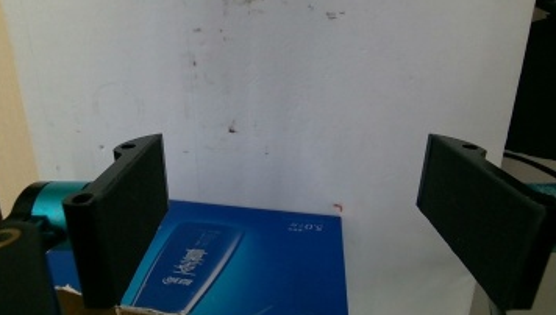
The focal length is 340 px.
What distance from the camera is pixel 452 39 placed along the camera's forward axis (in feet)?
0.97

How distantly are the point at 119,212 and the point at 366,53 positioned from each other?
0.921 feet

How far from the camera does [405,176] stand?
0.34 meters

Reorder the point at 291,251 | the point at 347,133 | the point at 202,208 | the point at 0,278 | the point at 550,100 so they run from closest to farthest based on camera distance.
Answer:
the point at 0,278
the point at 291,251
the point at 347,133
the point at 202,208
the point at 550,100

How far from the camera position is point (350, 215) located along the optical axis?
36.0cm

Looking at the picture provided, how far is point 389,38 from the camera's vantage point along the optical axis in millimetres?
300

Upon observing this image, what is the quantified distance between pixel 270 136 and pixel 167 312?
7.18 inches

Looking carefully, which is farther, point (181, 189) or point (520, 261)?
point (181, 189)

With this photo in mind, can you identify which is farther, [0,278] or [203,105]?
[203,105]

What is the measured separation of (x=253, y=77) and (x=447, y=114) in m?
0.18

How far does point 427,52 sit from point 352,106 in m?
0.08

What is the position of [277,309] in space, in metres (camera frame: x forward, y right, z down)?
(0.240, -0.001, 0.106)

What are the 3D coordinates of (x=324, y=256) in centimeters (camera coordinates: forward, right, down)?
(29.9, 4.0, 8.6)

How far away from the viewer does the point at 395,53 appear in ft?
1.00

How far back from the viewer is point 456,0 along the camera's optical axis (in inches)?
11.21

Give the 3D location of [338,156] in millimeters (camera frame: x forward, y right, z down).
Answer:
(341, 59, -1)

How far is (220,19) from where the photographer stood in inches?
12.28

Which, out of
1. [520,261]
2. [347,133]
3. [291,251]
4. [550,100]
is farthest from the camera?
[550,100]

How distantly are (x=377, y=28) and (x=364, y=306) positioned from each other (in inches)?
11.76

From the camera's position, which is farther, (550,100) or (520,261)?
(550,100)

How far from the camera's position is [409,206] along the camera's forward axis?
34.8 cm

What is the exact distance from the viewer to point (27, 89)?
363 millimetres

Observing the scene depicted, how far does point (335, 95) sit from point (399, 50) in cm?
6.8
